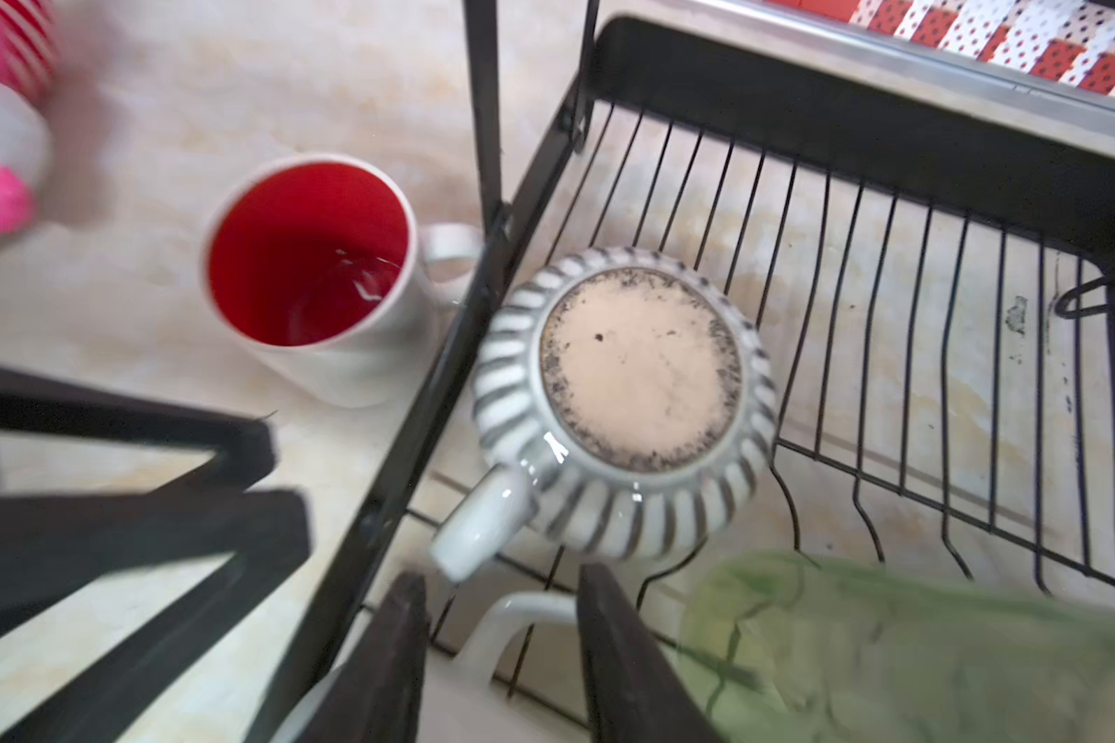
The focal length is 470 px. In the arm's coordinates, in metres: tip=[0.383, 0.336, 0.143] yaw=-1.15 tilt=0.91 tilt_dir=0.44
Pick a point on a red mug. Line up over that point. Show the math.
Red mug: at (308, 201)
Where the gripper would land: (505, 597)
Offset right in the image ~ -0.090 m
Offset up in the image ~ 0.151 m
Image right, in the arm's axes = (cos(yaw), sin(yaw)) = (cos(-1.15), sin(-1.15)) = (0.408, -0.913)
Image up, in the arm's axes = (-sin(yaw), cos(yaw)) = (0.913, 0.408)
Move = offset right * image right + offset up * image up = -0.090 * (0.408, -0.913) + 0.151 * (0.913, 0.408) = (0.101, 0.144) m
New position = tip + move = (0.383, 0.336) + (0.101, 0.144) = (0.484, 0.480) m
Length of the move = sqrt(0.101**2 + 0.144**2) = 0.176 m
Lined up before moving (within 0.02 m)? 0.176 >= 0.02, so no
